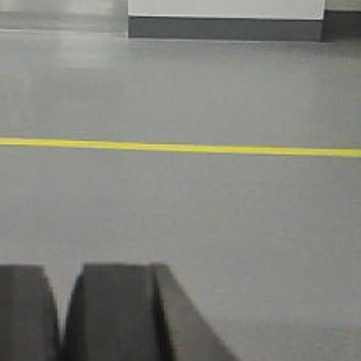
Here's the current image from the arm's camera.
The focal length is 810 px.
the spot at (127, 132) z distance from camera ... 109.9 inches
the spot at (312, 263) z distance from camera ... 81.7 inches
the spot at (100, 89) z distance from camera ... 126.0 inches
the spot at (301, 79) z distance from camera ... 136.1 inches
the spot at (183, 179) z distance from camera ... 96.9 inches
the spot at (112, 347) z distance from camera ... 3.6 inches
